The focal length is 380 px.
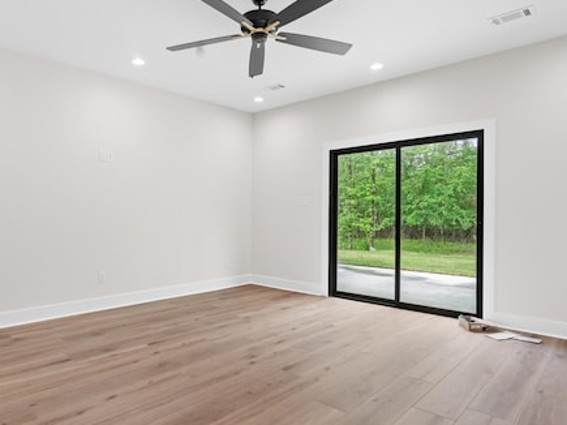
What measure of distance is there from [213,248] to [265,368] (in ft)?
10.2

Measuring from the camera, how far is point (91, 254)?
13.9 feet

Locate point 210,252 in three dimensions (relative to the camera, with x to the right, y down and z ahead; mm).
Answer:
(-1147, 614, 5686)

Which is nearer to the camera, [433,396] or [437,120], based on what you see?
[433,396]

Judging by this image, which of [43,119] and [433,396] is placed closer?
[433,396]

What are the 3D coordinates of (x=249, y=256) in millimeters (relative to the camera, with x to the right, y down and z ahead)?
(-606, 741, 6349)

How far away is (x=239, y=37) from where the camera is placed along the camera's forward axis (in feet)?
9.86

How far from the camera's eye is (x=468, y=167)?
4.57 m

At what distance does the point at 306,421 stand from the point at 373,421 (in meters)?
0.37

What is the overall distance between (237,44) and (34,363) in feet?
11.1

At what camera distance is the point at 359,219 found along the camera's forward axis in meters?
5.43

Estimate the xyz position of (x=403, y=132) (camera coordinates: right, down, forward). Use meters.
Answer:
(1.44, -0.99, 4.92)

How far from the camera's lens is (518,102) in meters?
4.23

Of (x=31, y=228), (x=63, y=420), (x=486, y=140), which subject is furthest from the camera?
(x=486, y=140)

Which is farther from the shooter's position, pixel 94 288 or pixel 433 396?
pixel 94 288

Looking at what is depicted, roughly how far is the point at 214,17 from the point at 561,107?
3.39m

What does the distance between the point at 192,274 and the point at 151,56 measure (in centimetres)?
300

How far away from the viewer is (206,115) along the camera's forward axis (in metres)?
5.66

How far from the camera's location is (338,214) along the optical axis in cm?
558

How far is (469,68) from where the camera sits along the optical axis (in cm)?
449

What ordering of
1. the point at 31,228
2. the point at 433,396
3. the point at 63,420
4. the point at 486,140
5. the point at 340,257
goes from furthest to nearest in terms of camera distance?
1. the point at 340,257
2. the point at 486,140
3. the point at 31,228
4. the point at 433,396
5. the point at 63,420

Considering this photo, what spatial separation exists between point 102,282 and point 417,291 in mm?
3963

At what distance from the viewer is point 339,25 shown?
350 cm
